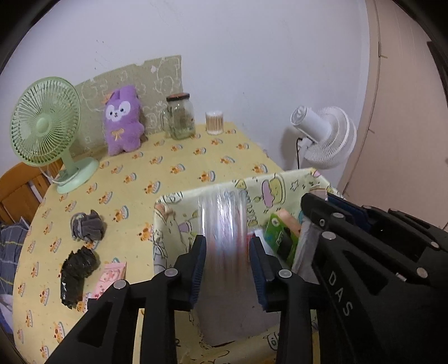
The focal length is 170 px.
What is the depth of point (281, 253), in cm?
19.6
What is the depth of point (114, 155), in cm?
46.2
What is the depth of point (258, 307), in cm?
16.2
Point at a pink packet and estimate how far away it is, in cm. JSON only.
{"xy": [111, 277], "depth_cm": 17.0}
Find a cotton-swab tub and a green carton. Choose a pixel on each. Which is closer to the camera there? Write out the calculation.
Cotton-swab tub: pixel (214, 123), depth ≈ 50.9 cm
Green carton: pixel (279, 235), depth ≈ 19.1 cm
Depths: 19.1 < 50.9
Answer: green carton
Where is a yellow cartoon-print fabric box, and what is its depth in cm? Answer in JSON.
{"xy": [279, 179], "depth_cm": 19.1}
